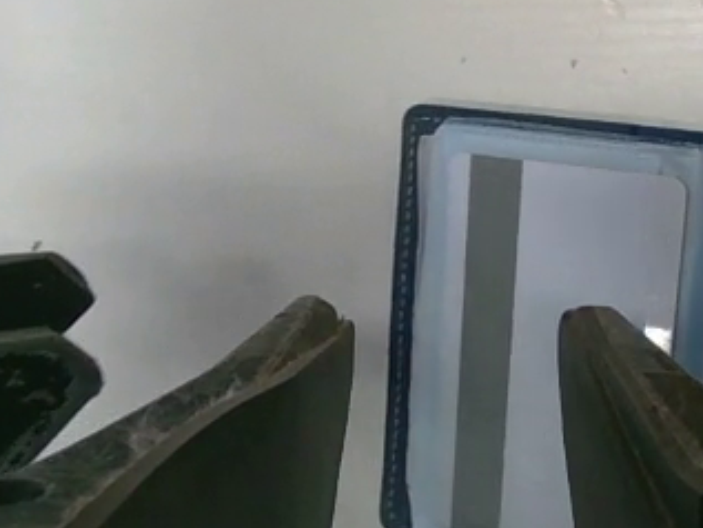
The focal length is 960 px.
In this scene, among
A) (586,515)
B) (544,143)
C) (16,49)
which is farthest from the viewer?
(16,49)

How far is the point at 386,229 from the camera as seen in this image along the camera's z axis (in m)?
0.234

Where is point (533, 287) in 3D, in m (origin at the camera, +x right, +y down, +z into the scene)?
(0.040, 0.005, 0.207)

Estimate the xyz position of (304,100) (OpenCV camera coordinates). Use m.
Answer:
(-0.011, -0.042, 0.248)

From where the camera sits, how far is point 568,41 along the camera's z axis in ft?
0.637

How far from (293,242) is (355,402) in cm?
4.5

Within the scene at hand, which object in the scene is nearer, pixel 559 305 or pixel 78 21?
pixel 559 305

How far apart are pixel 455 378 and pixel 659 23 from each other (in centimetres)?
9.4

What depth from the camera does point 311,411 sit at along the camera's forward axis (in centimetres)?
12.2

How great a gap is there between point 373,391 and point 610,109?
9.6cm

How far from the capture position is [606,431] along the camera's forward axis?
10.5cm

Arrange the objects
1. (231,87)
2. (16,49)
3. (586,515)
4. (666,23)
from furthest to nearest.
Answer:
1. (16,49)
2. (231,87)
3. (666,23)
4. (586,515)

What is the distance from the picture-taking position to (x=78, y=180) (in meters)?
0.320

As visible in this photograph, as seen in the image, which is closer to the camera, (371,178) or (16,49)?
(371,178)

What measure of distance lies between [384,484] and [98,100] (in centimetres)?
15.1

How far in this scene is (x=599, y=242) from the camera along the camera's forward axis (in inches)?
7.65

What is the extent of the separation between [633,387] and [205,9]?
200 mm

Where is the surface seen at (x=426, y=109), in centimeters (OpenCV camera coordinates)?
(1.8, -3.6, 22.1)

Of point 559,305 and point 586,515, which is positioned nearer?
point 586,515

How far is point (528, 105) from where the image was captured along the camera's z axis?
0.203 m

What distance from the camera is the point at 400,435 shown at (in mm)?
240

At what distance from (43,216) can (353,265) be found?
0.141 m

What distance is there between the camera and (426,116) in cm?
22.1
